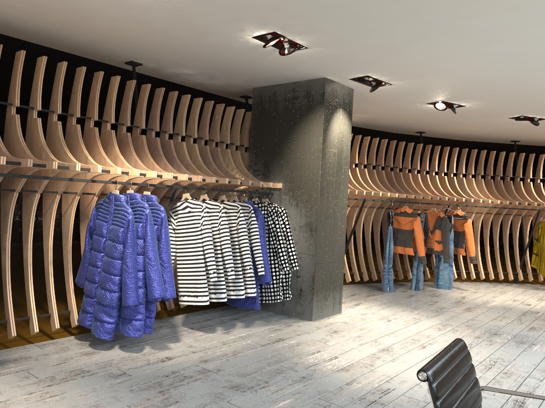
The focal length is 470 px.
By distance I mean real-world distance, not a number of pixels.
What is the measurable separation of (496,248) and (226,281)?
627cm

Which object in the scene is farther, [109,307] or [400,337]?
[400,337]

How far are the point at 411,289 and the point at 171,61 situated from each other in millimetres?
5210

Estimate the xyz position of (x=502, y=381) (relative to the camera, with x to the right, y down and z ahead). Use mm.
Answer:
(1847, 1489, 3787)

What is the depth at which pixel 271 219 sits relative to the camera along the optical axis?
17.4 feet

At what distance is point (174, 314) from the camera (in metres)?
5.37

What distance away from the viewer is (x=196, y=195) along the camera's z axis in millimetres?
5533

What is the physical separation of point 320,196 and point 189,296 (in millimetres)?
1836

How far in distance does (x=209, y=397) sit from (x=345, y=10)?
9.53 feet

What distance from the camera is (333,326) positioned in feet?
17.0

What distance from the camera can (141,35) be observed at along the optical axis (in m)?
4.27

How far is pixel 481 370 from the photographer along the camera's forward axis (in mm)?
4026

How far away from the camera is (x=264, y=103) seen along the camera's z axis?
19.5 ft

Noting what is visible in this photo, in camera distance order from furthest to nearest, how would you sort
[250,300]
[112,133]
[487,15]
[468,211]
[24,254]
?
1. [468,211]
2. [250,300]
3. [112,133]
4. [24,254]
5. [487,15]

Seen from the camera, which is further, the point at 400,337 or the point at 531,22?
the point at 400,337

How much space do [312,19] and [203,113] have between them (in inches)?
95.8

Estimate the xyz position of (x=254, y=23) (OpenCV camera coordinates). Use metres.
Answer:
(-0.14, -1.40, 3.83)

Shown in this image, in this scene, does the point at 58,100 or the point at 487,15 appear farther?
the point at 58,100

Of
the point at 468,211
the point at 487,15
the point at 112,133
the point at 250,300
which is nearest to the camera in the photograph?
the point at 487,15

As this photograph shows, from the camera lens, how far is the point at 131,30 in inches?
163

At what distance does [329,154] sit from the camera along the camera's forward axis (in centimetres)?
548

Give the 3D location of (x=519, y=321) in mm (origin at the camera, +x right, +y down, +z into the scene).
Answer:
(3100, 1573, 5917)

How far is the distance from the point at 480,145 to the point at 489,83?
6.54 metres
